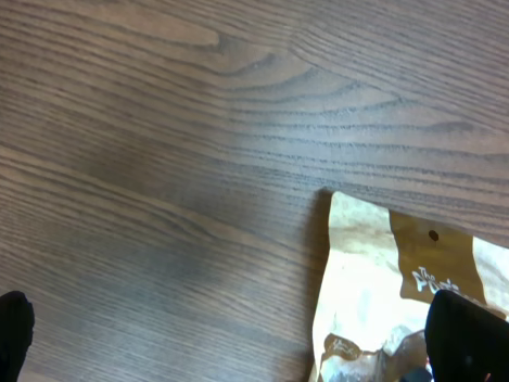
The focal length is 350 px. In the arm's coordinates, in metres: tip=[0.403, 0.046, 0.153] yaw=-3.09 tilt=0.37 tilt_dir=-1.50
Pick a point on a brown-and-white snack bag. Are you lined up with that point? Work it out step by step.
Brown-and-white snack bag: at (403, 256)
Where the gripper would land: (220, 213)
Offset right in the image ≈ 0.118 m
Offset up in the image ≈ -0.022 m
Image right, in the arm's axes = (cos(yaw), sin(yaw)) = (cos(-3.09), sin(-3.09)) = (-0.999, -0.052)
Image up, in the arm's axes = (-sin(yaw), cos(yaw)) = (0.052, -0.999)
Move = offset right * image right + offset up * image up = 0.118 * (-0.999, -0.052) + (-0.022) * (0.052, -0.999) = (-0.119, 0.016) m
Target = tip + move = (0.403, 0.046) + (-0.119, 0.016) = (0.284, 0.062) m
Distance to move = sqrt((-0.119)^2 + 0.016^2) = 0.120 m
Lined up (within 0.02 m)? 0.120 >= 0.02, so no
